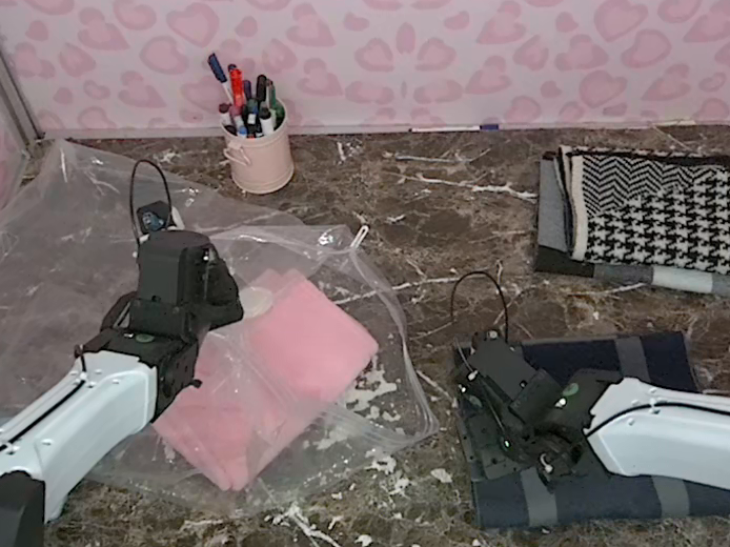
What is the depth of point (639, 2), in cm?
110.1
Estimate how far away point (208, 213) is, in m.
1.137
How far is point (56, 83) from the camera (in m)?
1.202
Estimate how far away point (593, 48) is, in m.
1.163
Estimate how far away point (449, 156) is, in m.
1.203
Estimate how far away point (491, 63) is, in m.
1.177
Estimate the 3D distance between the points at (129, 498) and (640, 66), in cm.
91.4
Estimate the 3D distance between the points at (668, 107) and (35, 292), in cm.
98.1
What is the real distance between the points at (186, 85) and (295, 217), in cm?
27.6
